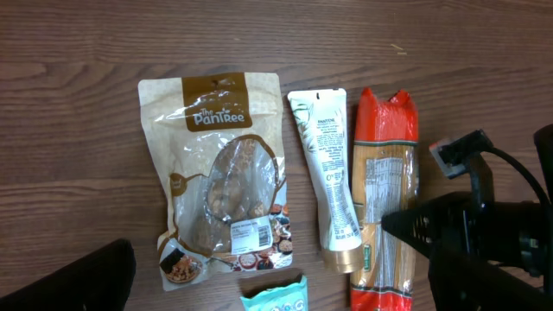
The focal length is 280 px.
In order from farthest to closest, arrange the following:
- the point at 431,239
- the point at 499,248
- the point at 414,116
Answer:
the point at 414,116
the point at 431,239
the point at 499,248

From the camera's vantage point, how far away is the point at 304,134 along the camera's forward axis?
12.43 inches

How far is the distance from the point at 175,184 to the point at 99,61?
0.157 m

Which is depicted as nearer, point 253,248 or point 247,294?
point 253,248

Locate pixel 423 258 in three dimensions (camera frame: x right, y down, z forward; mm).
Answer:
(202, 142, 386)

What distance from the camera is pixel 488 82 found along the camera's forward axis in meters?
0.401

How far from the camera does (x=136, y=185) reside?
0.310 meters

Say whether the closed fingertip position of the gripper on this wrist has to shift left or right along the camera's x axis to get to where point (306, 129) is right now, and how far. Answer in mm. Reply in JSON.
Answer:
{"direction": "right", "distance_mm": 33}

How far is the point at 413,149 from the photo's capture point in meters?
0.337

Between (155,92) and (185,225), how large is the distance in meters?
0.144

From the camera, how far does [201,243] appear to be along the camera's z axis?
0.299 meters

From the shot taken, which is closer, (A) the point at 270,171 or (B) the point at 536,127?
(A) the point at 270,171

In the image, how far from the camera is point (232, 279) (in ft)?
1.104

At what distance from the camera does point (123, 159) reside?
0.307m

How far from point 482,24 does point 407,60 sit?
0.442ft

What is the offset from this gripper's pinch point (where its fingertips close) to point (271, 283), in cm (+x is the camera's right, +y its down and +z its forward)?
(-0.7, 12.4, 25.1)

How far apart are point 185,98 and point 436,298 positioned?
10.78 inches

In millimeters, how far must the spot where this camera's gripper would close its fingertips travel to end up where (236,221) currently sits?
222

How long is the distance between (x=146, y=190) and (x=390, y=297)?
0.311 meters

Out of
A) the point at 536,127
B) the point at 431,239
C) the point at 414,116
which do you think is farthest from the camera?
the point at 536,127

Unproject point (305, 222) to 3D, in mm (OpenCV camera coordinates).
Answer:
(34, 83, 352)

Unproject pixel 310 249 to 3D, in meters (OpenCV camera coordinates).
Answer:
(0.041, 0.117, 0.355)

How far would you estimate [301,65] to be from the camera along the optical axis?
1.129 ft

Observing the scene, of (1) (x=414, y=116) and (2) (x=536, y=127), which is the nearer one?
(1) (x=414, y=116)

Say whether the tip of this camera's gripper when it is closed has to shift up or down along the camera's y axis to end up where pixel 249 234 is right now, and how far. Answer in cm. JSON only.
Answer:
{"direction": "down", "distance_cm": 5.4}

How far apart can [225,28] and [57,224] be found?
0.283 meters

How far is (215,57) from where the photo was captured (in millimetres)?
323
